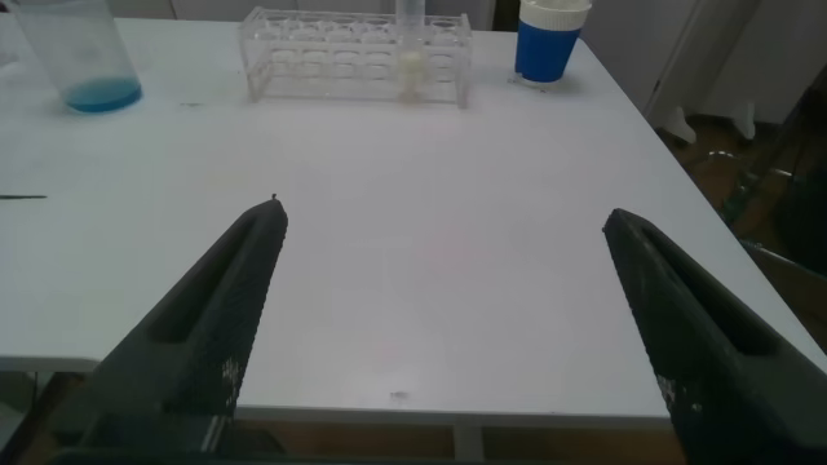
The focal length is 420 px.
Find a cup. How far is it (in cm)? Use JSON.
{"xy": [552, 18], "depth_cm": 44.7}
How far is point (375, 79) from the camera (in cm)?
47.9
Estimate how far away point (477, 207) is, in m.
0.34
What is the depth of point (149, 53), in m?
0.54
